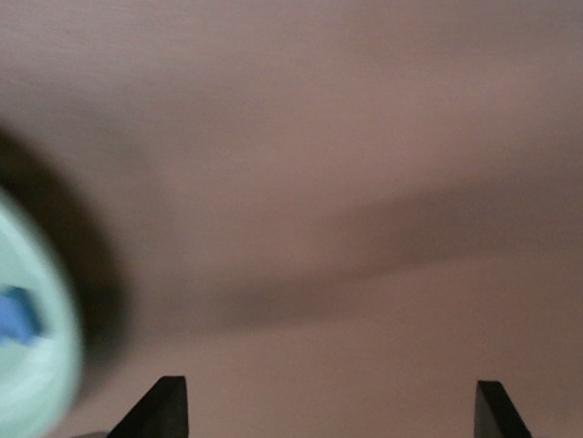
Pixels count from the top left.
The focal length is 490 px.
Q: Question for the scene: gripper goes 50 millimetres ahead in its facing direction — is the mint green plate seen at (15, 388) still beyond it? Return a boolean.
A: true
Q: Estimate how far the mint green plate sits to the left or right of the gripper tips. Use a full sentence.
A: The lateral move that lines the hand up with the mint green plate is 174 millimetres to the left.
